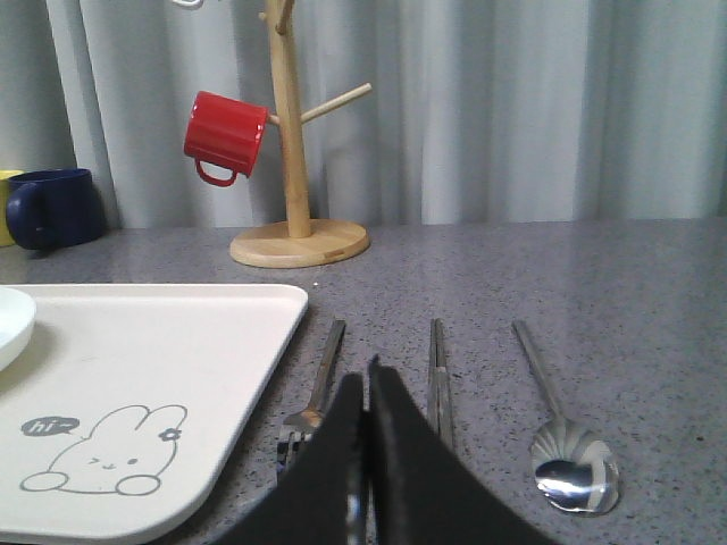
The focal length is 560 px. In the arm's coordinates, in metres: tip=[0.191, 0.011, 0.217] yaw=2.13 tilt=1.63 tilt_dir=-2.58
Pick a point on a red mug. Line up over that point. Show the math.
Red mug: pixel (225, 127)
Spot straight below the gripper: below the image
Error right in the image ≈ -0.129 m
Error up in the image ≈ 0.427 m
Image right, in the arm's axes = (cos(yaw), sin(yaw)) = (cos(2.13), sin(2.13)) = (-0.531, 0.848)
Image up, in the arm's axes = (-sin(yaw), cos(yaw)) = (-0.848, -0.531)
Move = error right * image right + error up * image up = -0.129 * (-0.531, 0.848) + 0.427 * (-0.848, -0.531) = (-0.294, -0.336) m
Goal = tip + move = (0.191, 0.011) + (-0.294, -0.336) = (-0.103, -0.325) m
Distance to move = sqrt((-0.294)^2 + (-0.336)^2) = 0.446 m
Lined up before the move (within 0.02 m)? 0.446 >= 0.02, so no
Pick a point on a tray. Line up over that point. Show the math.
Tray: pixel (132, 391)
Spot straight below the gripper: below the image
Error right in the image ≈ -0.149 m
Error up in the image ≈ 0.197 m
Image right, in the arm's axes = (cos(yaw), sin(yaw)) = (cos(2.13), sin(2.13)) = (-0.531, 0.848)
Image up, in the arm's axes = (-sin(yaw), cos(yaw)) = (-0.848, -0.531)
Move = error right * image right + error up * image up = -0.149 * (-0.531, 0.848) + 0.197 * (-0.848, -0.531) = (-0.088, -0.231) m
Goal = tip + move = (0.191, 0.011) + (-0.088, -0.231) = (0.103, -0.220) m
Distance to move = sqrt((-0.088)^2 + (-0.231)^2) = 0.247 m
Lined up before the move (within 0.02 m)? 0.247 >= 0.02, so no
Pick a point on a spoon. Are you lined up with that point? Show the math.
Spoon: pixel (574, 464)
Spot straight below the gripper: below the image
Error right in the image ≈ 0.084 m
Error up in the image ≈ 0.110 m
Image right, in the arm's axes = (cos(yaw), sin(yaw)) = (cos(2.13), sin(2.13)) = (-0.531, 0.848)
Image up, in the arm's axes = (-sin(yaw), cos(yaw)) = (-0.848, -0.531)
Move = error right * image right + error up * image up = 0.084 * (-0.531, 0.848) + 0.110 * (-0.848, -0.531) = (-0.138, 0.013) m
Goal = tip + move = (0.191, 0.011) + (-0.138, 0.013) = (0.053, 0.024) m
Distance to move = sqrt((-0.138)^2 + 0.013^2) = 0.139 m
Lined up (within 0.02 m)? 0.139 >= 0.02, so no
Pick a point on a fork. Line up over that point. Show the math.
Fork: pixel (299, 426)
Spot straight below the gripper: below the image
Error right in the image ≈ -0.039 m
Error up in the image ≈ 0.127 m
Image right, in the arm's axes = (cos(yaw), sin(yaw)) = (cos(2.13), sin(2.13)) = (-0.531, 0.848)
Image up, in the arm's axes = (-sin(yaw), cos(yaw)) = (-0.848, -0.531)
Move = error right * image right + error up * image up = -0.039 * (-0.531, 0.848) + 0.127 * (-0.848, -0.531) = (-0.087, -0.101) m
Goal = tip + move = (0.191, 0.011) + (-0.087, -0.101) = (0.104, -0.090) m
Distance to move = sqrt((-0.087)^2 + (-0.101)^2) = 0.133 m
Lined up before the move (within 0.02 m)? 0.133 >= 0.02, so no
